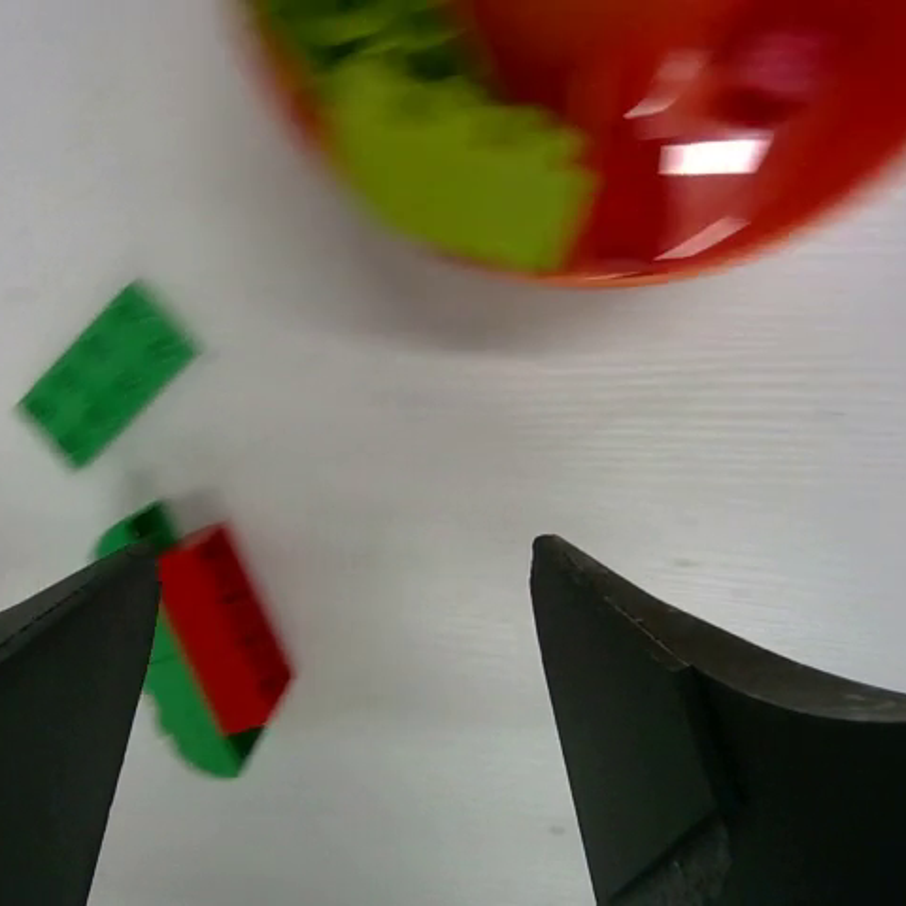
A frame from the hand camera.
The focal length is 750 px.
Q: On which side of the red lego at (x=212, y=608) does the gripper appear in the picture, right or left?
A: Right.
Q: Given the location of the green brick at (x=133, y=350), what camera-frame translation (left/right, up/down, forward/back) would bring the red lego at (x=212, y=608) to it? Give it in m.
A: 0.029 metres left, 0.084 metres up, 0.010 metres forward.
